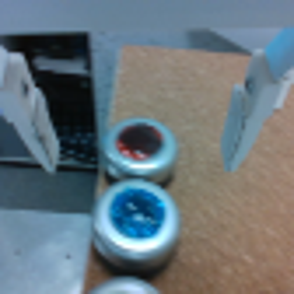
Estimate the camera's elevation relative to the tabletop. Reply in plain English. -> It's 28.1 centimeters up.
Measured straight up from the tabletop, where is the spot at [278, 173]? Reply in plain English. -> Its height is 0.0 centimeters.
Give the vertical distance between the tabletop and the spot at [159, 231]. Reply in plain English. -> It's 3.9 centimeters up.
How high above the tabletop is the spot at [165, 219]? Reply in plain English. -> Its height is 4.0 centimeters.
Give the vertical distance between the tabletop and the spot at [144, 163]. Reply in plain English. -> Its height is 3.8 centimeters.
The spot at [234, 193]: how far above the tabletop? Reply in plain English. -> Its height is 0.0 centimeters.
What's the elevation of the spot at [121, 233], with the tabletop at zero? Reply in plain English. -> It's 4.1 centimeters up.
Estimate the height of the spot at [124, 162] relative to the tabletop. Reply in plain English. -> It's 3.7 centimeters up.
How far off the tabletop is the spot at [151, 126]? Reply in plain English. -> It's 3.9 centimeters up.
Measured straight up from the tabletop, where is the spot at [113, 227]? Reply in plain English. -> Its height is 4.1 centimeters.
